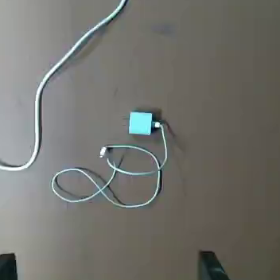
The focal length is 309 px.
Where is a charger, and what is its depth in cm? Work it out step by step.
Position in the image: (142, 124)
Opposite edges: (129, 122), (154, 122)
Size in pixels = 154 - 129 = 25 px
Actual size ≈ 4.9 cm
Distance = focal length · actual size / size in pixels = 309 · 4.9 / 25 = 60.6 cm
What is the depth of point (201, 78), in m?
0.599
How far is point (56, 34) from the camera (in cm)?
59.1
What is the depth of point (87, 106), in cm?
61.4
